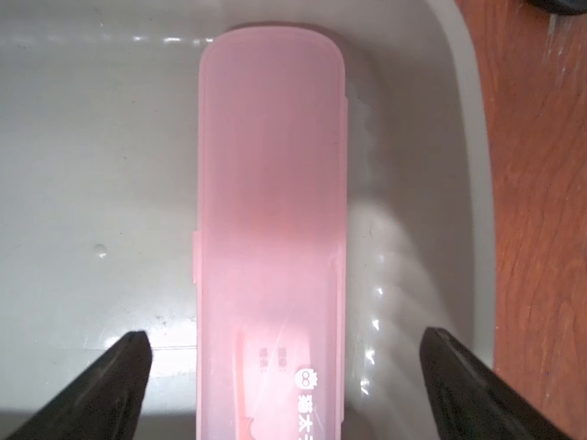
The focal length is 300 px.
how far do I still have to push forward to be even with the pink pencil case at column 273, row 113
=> 6.4 centimeters
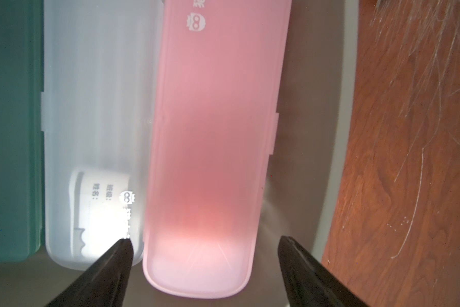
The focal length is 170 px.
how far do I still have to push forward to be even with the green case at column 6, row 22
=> 6.5 centimeters
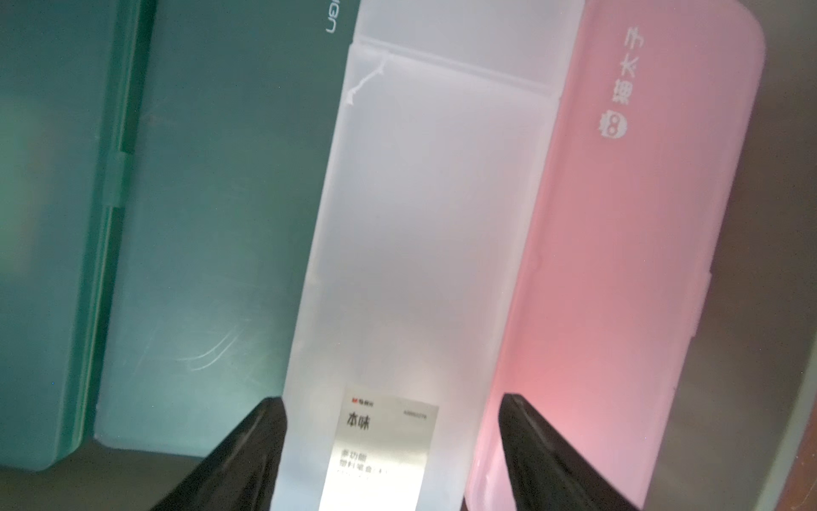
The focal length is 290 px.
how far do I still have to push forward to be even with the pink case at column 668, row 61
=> 6.7 centimeters
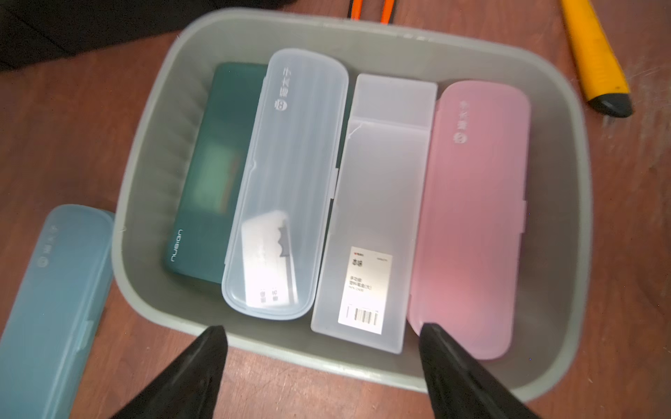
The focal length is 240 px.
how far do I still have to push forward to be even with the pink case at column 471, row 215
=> 11.1 centimeters
